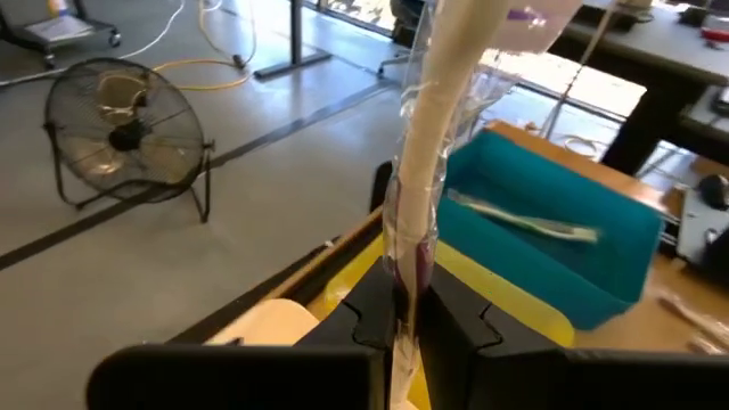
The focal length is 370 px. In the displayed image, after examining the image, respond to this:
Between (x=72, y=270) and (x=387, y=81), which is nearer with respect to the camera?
(x=72, y=270)

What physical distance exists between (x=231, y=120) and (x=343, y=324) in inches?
90.62

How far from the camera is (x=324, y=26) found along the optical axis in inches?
140.05

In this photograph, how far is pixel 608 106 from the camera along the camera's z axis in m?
2.716

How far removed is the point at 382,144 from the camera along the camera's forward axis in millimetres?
2181

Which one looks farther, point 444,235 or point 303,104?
point 303,104

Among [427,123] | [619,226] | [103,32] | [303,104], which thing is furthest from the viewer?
[103,32]

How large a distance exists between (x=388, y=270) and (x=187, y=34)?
348.9cm

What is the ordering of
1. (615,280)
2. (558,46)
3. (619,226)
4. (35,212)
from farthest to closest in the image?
(35,212) > (558,46) > (619,226) > (615,280)

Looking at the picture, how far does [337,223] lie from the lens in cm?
165.3

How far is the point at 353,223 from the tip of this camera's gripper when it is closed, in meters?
1.561

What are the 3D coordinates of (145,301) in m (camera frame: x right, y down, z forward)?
(-0.755, 0.314, 1.241)

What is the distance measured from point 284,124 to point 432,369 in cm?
224.1

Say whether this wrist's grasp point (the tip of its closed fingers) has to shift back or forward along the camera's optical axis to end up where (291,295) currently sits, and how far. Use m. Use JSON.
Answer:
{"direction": "forward", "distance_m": 0.250}

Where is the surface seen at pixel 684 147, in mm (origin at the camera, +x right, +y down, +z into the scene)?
(640, -124, 738)

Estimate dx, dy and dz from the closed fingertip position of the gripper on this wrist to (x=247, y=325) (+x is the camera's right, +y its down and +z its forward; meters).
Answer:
(-0.097, 0.065, 0.155)

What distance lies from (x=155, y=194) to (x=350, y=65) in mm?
1961

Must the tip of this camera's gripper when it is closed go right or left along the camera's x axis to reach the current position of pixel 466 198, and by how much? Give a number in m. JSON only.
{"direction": "right", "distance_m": 0.125}

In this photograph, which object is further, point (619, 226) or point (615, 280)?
point (619, 226)

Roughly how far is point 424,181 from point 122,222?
1722 mm

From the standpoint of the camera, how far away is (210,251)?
4.707 ft

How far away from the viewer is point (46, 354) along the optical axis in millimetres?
1070

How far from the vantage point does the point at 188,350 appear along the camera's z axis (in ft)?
0.116

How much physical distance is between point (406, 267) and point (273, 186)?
69.34 inches

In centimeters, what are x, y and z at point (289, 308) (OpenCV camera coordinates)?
(-5.8, 7.4, 27.5)

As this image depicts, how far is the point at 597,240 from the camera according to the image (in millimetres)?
479

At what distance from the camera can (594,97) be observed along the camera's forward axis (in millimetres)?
2767
